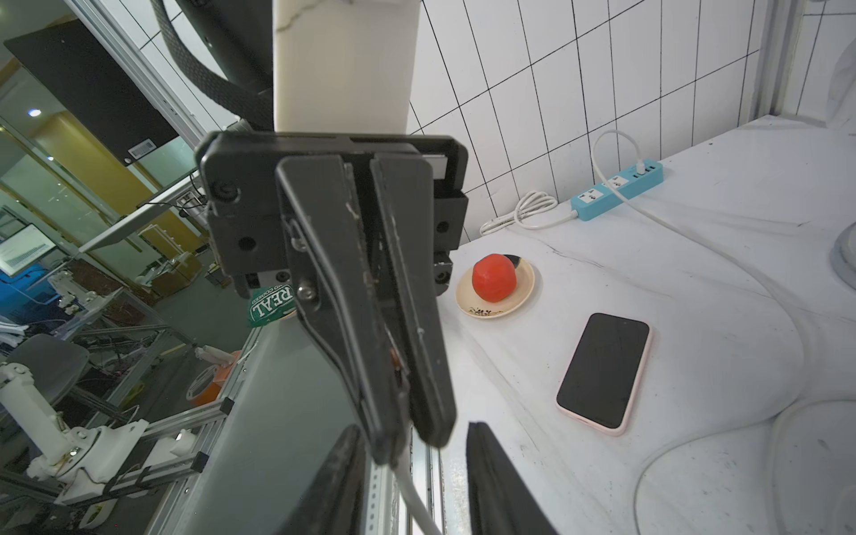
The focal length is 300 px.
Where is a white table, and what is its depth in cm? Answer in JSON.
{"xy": [691, 357], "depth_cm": 36.0}
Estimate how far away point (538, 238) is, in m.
0.64
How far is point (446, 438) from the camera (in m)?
0.07
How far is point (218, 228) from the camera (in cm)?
10.3
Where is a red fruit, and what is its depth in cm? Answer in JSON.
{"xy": [495, 287], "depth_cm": 53.8}
